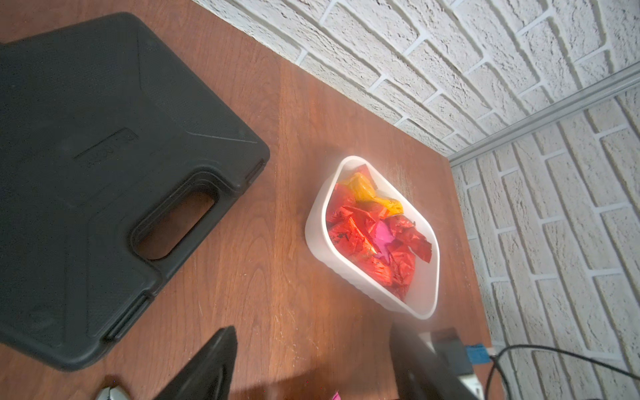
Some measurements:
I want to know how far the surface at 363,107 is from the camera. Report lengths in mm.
530
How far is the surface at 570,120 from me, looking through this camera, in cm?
56.1
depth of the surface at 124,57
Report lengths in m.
0.204
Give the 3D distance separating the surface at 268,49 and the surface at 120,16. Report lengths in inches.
9.4
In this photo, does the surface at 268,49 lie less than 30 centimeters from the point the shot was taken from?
No
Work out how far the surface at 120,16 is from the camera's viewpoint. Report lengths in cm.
21.4
